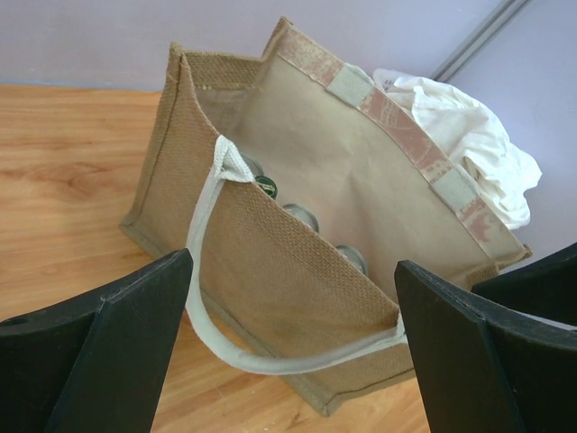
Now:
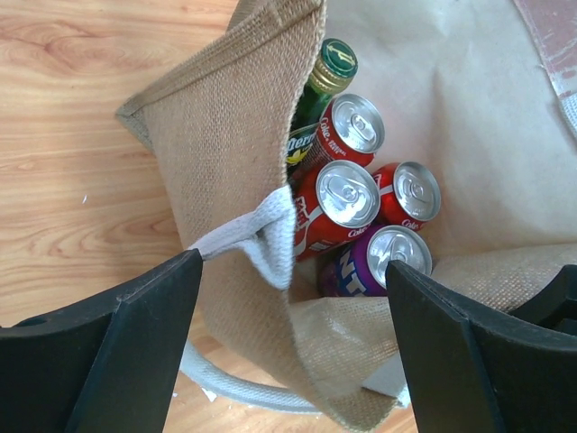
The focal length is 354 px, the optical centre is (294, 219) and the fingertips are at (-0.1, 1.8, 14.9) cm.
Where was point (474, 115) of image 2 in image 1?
[384, 200]
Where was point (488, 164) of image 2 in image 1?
[402, 230]
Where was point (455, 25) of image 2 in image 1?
[357, 148]
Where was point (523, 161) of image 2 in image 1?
[422, 224]
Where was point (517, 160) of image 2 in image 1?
[418, 224]
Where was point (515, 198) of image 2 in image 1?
[425, 249]
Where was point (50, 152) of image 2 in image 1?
[68, 259]
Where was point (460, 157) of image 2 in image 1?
[382, 229]
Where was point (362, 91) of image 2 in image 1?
[303, 197]
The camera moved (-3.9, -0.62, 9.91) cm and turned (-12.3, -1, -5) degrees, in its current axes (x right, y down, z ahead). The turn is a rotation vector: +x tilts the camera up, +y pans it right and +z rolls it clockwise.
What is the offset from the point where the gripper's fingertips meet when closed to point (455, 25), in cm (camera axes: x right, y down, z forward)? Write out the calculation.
Same point in image 1: (357, 148)
Lens distortion: small
Without the rotation = (357, 148) rotated by (12.3, 1, 5) degrees = (378, 70)
Disparity in x = 378 - 455 = -77 px
Pixels from centre = 378 - 294 = 84 px
Depth = (focal length × move right - pixels from centre × move ahead) / disparity = (354 × (-3.9) - 84 × 9.91) / (-77) = (-1380.6 - 832.44) / (-77) = -2213.04 / (-77) = 28.7 cm
Right of the camera ≈ 13.3 cm
Down from the camera ≈ -16.0 cm
Offset = (right, down, depth) - fingertips = (13.3, -16.0, 28.7) - (-0.1, 1.8, 14.9) = (13.4, -17.8, 13.8) cm
Between the fingers? no
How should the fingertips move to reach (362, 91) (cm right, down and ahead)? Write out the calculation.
Same point in image 1: (303, 197)
Lens distortion: small
Without the rotation = (303, 197) rotated by (12.3, 1, 5) degrees = (315, 120)
Disparity in x = 315 - 362 = -47 px
Pixels from centre = 315 - 294 = 21 px
Depth = (focal length × move right - pixels from centre × move ahead) / disparity = (354 × (-3.9) - 21 × 9.91) / (-47) = (-1380.6 - 208.11) / (-47) = -1588.71 / (-47) = 33.8 cm
Right of the camera = (x - centre x) × depth / focal length = (362 - 294) × 33.8 / 354 = 6.5 cm
Down from the camera = (y - centre y) × depth / focal length = (91 - 219) × 33.8 / 354 = -12.2 cm
Offset = (right, down, depth) - fingertips = (6.5, -12.2, 33.8) - (-0.1, 1.8, 14.9) = (6.6, -14.0, 18.9) cm
Between the fingers? no
